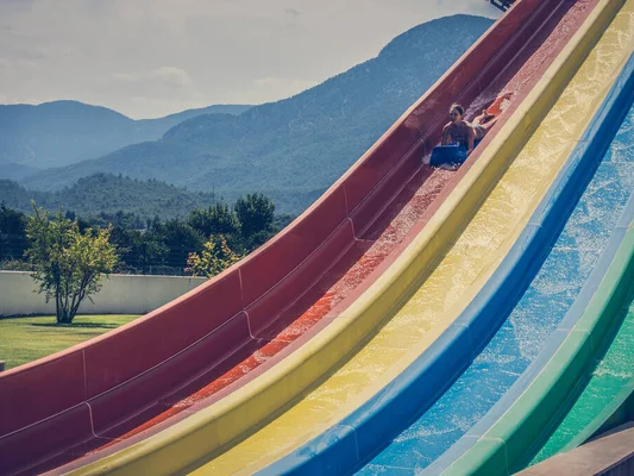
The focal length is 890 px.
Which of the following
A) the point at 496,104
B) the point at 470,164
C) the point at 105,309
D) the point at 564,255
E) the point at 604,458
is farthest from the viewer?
the point at 105,309

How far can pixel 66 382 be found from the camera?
19.0 feet

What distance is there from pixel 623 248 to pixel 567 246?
1.46 feet

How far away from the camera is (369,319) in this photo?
658 cm

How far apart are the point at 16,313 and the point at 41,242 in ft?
6.67

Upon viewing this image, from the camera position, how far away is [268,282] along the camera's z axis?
734 cm

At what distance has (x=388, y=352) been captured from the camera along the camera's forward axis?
246 inches

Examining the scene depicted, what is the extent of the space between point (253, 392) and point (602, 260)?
3023 mm

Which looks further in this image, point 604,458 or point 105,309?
point 105,309

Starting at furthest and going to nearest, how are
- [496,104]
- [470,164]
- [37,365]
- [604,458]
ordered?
[496,104] → [470,164] → [37,365] → [604,458]

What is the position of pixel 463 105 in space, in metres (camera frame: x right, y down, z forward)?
(1.67, -1.51, 10.23)

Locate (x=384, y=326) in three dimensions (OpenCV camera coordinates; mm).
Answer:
(500, 653, 6598)

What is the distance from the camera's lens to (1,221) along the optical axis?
45.7 meters

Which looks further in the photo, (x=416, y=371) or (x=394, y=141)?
(x=394, y=141)

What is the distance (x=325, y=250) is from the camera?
310 inches

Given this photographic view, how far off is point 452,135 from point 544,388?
429cm

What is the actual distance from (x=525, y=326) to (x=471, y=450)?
1595 mm

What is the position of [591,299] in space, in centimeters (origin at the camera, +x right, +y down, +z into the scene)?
(199, 44, 650)

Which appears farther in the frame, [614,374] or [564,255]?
[564,255]

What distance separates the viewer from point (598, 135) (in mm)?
8597

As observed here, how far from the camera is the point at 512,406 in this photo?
544cm

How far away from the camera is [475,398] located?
5.68m

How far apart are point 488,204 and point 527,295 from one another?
1397mm
